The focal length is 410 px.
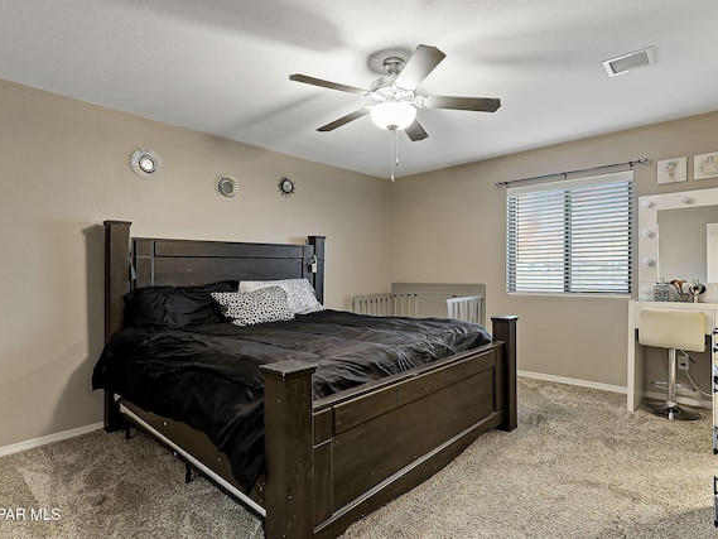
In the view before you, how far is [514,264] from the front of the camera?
439cm

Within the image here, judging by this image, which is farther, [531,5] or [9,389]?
[9,389]

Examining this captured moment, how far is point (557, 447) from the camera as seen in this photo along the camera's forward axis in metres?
2.53

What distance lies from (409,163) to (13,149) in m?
3.45

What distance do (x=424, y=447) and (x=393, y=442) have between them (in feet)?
0.97

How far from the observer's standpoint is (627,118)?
3.25 m

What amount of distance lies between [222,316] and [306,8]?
7.06ft

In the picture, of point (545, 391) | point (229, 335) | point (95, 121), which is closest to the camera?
point (229, 335)

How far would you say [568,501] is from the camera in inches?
76.3

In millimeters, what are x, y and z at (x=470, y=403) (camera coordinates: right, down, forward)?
(688, 824, 2508)

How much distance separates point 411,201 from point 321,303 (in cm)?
186

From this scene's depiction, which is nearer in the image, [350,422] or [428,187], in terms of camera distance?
[350,422]

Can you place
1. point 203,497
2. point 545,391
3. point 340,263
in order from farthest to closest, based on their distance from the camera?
point 340,263
point 545,391
point 203,497

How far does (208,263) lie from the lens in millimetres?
3586

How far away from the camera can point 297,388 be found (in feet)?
4.84

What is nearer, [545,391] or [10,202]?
[10,202]

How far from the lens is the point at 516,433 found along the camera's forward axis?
2755mm

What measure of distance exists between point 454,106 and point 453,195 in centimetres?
261

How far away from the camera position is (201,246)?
3.54m

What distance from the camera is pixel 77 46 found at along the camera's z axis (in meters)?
2.29

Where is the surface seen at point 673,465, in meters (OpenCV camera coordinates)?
(1.79, 1.11, 2.27)

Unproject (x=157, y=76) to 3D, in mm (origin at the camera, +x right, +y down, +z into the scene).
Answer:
(-1255, -1205, 2622)

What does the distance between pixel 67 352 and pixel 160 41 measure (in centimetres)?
217
